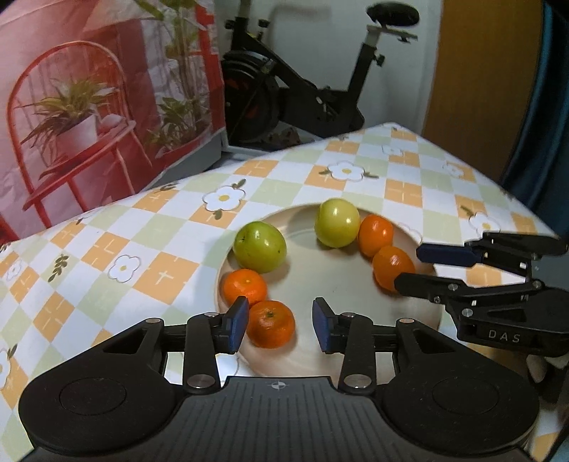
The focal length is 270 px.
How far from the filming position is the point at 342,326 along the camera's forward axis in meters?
0.109

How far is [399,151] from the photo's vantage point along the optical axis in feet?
1.384

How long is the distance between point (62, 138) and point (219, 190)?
570 millimetres

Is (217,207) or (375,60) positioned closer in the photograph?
(217,207)

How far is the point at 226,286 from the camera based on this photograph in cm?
20.9

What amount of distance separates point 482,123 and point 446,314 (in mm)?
708

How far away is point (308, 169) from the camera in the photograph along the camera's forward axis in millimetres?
384

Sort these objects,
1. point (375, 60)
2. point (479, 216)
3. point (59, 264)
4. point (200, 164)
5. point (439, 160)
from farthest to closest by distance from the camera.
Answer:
point (200, 164)
point (375, 60)
point (439, 160)
point (479, 216)
point (59, 264)

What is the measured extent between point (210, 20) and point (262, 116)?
547mm

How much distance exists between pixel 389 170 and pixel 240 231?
0.270 meters

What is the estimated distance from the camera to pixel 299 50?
3.696ft

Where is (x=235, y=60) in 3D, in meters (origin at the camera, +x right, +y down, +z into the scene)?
(-0.199, -0.829, 1.017)

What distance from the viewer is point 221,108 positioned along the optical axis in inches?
43.97

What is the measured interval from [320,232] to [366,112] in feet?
4.134

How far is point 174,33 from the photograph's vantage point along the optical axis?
69.6 centimetres

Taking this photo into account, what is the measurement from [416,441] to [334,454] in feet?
0.056

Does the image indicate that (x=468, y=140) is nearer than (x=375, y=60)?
Yes

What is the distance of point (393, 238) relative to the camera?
0.255 m

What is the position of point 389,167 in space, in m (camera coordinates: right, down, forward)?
(0.173, -0.113, 0.380)

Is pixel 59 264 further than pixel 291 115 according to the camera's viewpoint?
No

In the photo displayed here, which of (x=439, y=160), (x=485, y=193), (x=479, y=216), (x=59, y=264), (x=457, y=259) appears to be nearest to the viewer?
(x=457, y=259)

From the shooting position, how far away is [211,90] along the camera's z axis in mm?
1007

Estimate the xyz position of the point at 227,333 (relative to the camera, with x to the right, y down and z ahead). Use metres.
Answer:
(-0.021, 0.038, 0.103)
